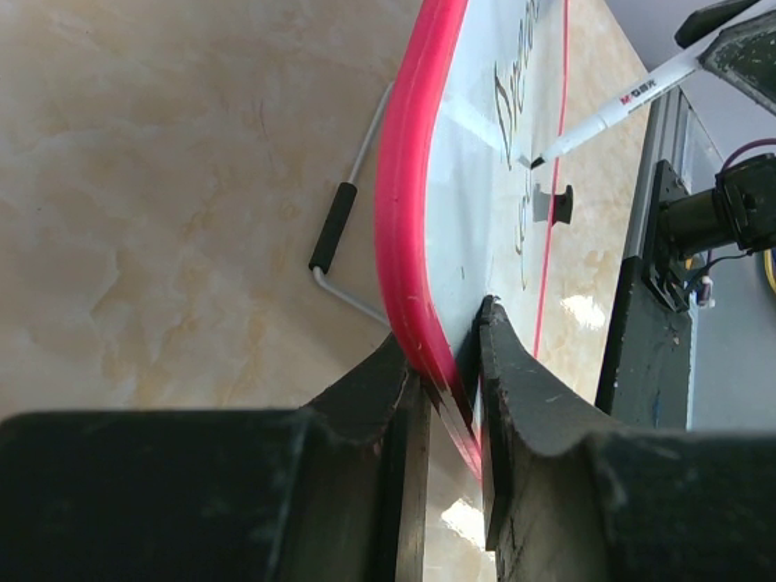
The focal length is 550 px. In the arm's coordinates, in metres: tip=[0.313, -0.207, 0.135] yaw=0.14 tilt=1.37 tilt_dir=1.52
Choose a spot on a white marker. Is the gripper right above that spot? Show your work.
White marker: pixel (626, 99)
Spot straight below the gripper: (262, 379)
Offset right in the image ≈ 0.074 m
Offset up in the image ≈ 0.103 m
Image right, in the arm's axes = (cos(yaw), sin(yaw)) = (cos(0.14), sin(0.14)) = (0.990, 0.140)
Image up, in the arm's axes = (-sin(yaw), cos(yaw)) = (-0.140, 0.990)
Move = offset right · image right + offset up · image up = 0.074 · (0.990, 0.140) + 0.103 · (-0.140, 0.990) = (0.059, 0.112) m
Goal = tip + move = (0.313, -0.207) + (0.059, 0.112) = (0.372, -0.095) m
Distance to move = √(0.059² + 0.112²) = 0.127 m
Lined up (within 0.02 m)? 0.127 ≥ 0.02, so no
